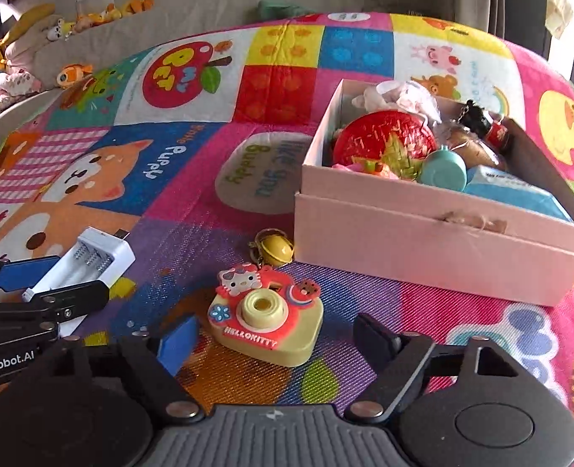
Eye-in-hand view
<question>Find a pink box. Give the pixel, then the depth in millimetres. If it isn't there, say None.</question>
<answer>[438, 228], 152 millimeters</answer>
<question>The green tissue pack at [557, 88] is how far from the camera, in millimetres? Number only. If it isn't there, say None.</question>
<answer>None</answer>
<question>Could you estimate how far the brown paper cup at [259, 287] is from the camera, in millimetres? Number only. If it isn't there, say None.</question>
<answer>None</answer>
